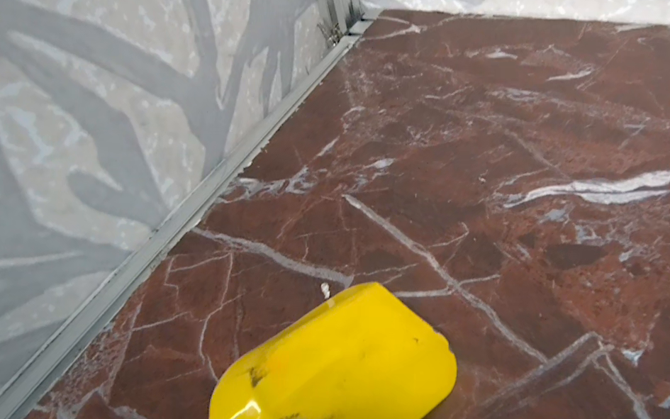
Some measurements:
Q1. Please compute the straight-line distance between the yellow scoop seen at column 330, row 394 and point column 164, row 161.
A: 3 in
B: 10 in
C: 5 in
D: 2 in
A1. B

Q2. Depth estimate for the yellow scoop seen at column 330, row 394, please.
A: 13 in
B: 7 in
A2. B

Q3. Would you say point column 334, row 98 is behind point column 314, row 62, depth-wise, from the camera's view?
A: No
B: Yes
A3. A

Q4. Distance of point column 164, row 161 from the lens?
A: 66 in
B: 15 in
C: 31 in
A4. B

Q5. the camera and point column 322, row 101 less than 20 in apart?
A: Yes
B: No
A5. A

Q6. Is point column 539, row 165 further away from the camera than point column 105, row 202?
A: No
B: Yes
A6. A

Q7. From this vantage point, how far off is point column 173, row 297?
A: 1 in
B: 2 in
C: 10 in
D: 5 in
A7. C

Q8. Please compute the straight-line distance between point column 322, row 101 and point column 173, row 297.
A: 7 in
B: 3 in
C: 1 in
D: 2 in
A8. A

